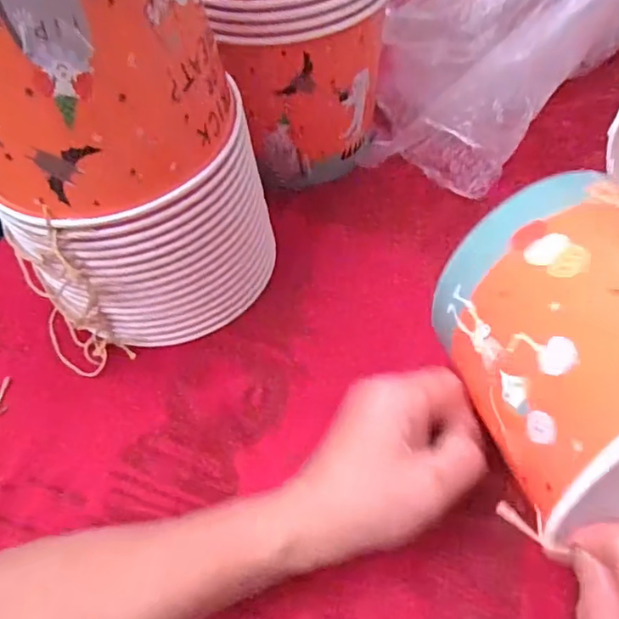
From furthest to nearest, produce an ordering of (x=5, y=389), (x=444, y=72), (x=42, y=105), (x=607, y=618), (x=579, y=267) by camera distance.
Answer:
1. (x=444, y=72)
2. (x=5, y=389)
3. (x=42, y=105)
4. (x=579, y=267)
5. (x=607, y=618)

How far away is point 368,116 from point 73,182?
275 mm

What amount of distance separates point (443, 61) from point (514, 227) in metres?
0.27

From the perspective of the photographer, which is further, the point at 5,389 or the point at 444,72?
the point at 444,72

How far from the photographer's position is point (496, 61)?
0.44 metres

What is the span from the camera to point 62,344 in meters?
0.41

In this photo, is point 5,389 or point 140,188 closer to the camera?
point 140,188

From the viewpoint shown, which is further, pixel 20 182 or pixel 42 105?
pixel 20 182

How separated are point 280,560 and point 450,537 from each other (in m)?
0.10

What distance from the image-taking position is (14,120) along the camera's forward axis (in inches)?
10.84

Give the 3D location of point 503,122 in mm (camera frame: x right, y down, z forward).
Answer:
(138, -131, 411)

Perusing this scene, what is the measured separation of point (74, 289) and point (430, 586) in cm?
27.6

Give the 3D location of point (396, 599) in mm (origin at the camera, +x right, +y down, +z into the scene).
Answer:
(46, 154, 290)

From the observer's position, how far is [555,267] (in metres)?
0.25

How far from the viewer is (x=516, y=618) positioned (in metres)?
0.28

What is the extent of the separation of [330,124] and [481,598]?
0.35 meters

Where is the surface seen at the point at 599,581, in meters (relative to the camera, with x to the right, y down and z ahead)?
(0.113, 0.106, 0.211)

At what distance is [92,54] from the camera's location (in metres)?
0.26

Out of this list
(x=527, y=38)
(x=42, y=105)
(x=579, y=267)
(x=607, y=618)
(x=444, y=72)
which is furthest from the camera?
(x=444, y=72)

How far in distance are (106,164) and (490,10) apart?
0.35m

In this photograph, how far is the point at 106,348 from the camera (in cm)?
40.5

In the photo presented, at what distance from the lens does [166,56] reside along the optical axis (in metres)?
0.28

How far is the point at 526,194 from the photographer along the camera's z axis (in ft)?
0.95
